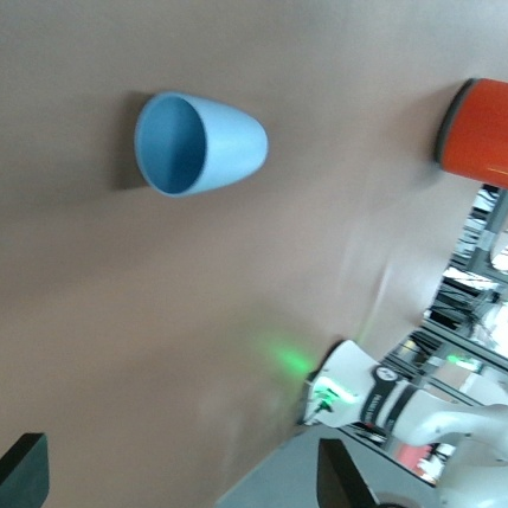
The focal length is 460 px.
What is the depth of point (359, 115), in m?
0.624
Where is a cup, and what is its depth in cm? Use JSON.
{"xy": [180, 162], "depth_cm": 39.3}
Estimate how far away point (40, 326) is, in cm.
38.7
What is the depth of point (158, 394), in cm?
56.4
